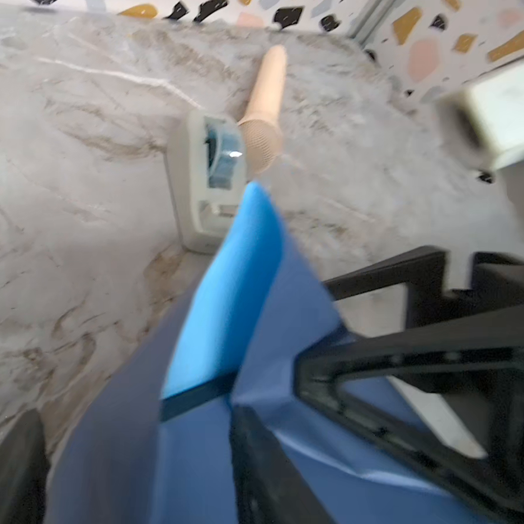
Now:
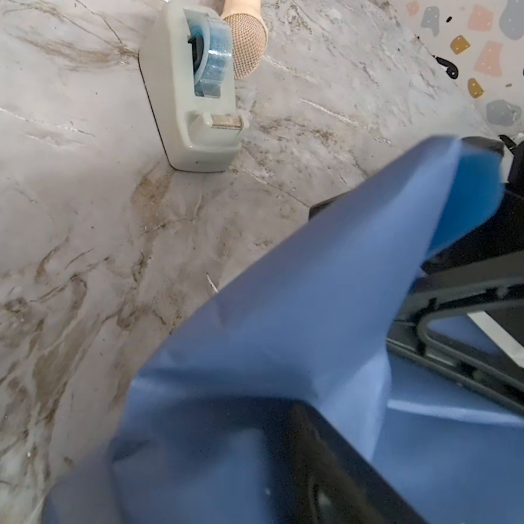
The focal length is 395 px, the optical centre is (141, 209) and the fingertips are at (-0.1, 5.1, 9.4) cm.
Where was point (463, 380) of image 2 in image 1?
[379, 442]
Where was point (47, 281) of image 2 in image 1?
[62, 337]
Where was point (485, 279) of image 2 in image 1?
[382, 348]
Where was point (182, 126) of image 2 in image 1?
[194, 212]
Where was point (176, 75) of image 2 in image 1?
[192, 169]
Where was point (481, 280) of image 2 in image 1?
[379, 349]
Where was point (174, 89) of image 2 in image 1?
[190, 180]
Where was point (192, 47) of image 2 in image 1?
[208, 146]
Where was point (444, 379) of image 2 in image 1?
[364, 440]
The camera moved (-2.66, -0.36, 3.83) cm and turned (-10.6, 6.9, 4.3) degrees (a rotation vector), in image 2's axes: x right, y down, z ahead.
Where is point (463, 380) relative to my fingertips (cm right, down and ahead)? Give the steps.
In image 1: (379, 442)
Lens distortion: small
Without the rotation = (379, 442) rotated by (10.6, -6.9, -4.3) degrees = (315, 328)
Shift in x = 315 − 463 = -148 px
Pixels from centre = 315 − 141 = 174 px
Depth = (focal length × move right − pixels from centre × move ahead) ÷ shift = (395 × (-2.66) − 174 × 3.83) ÷ (-148) = (-1050.7 − 666.42) ÷ (-148) = -1717.12 ÷ (-148) = 11.6 cm
Right of the camera ≈ 9.5 cm
Down from the camera ≈ 4.6 cm
Offset = (right, down, depth) − fingertips = (9.5, 4.6, 11.6) − (-0.1, 5.1, 9.4) = (9.6, -0.5, 2.2) cm
Between the fingers? no
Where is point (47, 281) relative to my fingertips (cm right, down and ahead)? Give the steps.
In image 1: (62, 337)
Lens distortion: small, but non-square pixels can throw off triangulation
Estimated depth ≈ 22.3 cm
Right of the camera ≈ -5.3 cm
Down from the camera ≈ 3.8 cm
Offset = (right, down, depth) − fingertips = (-5.3, 3.8, 22.3) − (-0.1, 5.1, 9.4) = (-5.2, -1.3, 12.9) cm
Between the fingers? no
